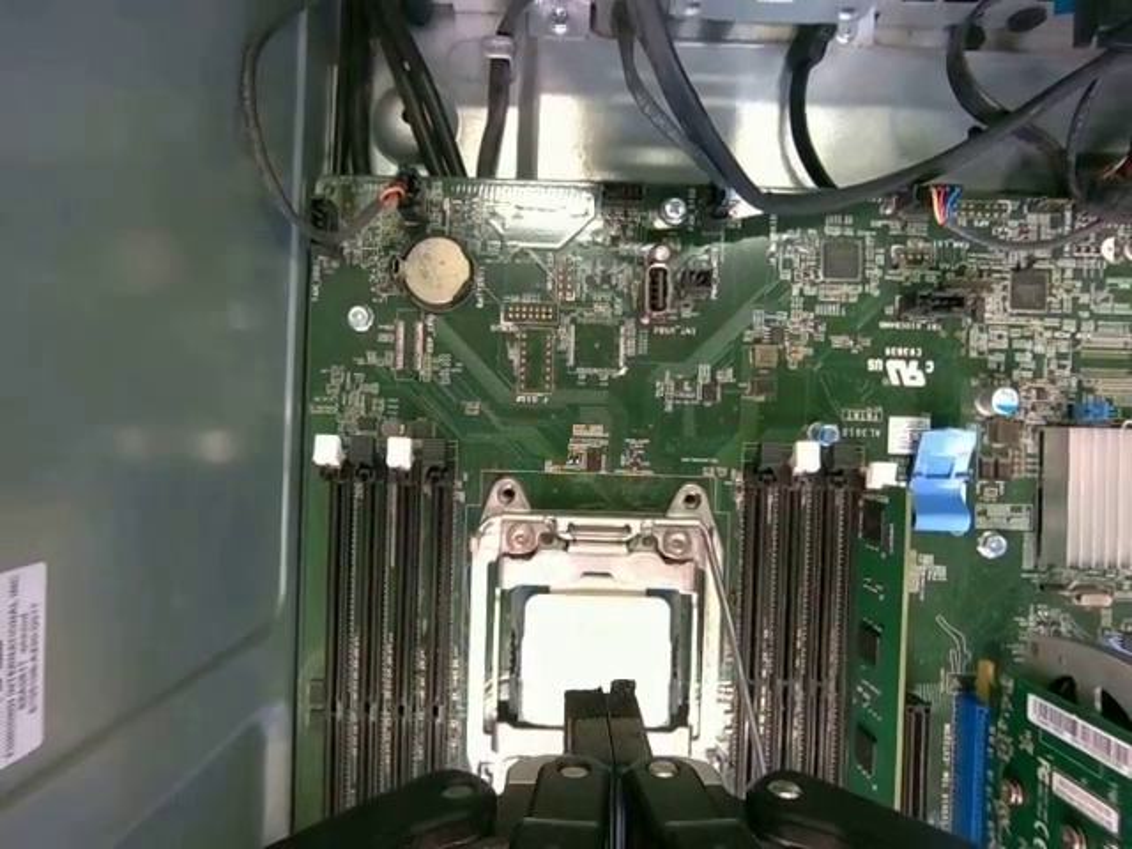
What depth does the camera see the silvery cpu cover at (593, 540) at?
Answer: 20.8 centimeters
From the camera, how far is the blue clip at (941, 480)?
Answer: 20.9 centimeters
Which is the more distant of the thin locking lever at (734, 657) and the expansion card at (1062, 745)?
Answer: the thin locking lever
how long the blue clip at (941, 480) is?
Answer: 3.1 centimeters
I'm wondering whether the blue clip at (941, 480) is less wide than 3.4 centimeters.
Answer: yes
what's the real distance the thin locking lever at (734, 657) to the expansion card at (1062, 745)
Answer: 8.2 centimeters
